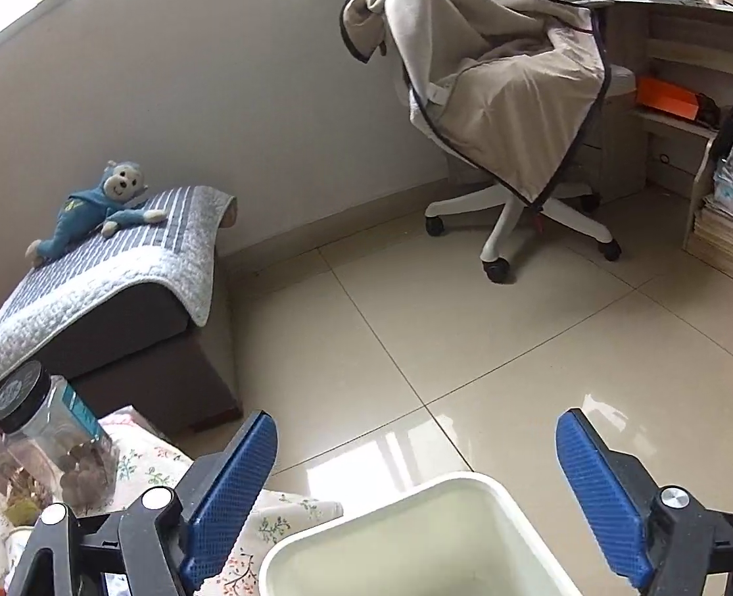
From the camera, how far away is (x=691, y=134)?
2.794ft

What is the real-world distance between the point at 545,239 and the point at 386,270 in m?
0.458

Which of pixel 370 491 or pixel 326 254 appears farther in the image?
pixel 326 254

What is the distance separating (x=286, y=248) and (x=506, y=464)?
954mm

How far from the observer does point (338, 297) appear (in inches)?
41.84

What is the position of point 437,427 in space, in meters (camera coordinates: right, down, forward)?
(0.119, 0.223, 0.670)

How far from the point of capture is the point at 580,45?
2.267ft

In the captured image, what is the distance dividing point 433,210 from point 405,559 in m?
1.017

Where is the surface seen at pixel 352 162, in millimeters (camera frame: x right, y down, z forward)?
(-51, -429, 1243)

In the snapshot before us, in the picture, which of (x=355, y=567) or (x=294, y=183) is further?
(x=294, y=183)

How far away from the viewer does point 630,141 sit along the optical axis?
1.090 m

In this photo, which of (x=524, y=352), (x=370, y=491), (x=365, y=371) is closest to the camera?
(x=370, y=491)

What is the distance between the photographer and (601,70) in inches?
25.48

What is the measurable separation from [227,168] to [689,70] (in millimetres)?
1483

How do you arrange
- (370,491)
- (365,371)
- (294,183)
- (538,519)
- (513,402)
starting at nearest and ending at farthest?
1. (538,519)
2. (370,491)
3. (513,402)
4. (365,371)
5. (294,183)

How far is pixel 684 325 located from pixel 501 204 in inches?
26.84

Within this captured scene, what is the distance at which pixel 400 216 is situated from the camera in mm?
1367

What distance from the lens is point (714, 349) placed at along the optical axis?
609 millimetres

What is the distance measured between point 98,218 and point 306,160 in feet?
2.099

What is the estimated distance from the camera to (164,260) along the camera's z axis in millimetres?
604

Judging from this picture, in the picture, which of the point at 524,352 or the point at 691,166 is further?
the point at 691,166

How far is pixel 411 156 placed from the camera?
129.7cm

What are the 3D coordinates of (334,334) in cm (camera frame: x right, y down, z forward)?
(-7.5, 8.4, 94.0)
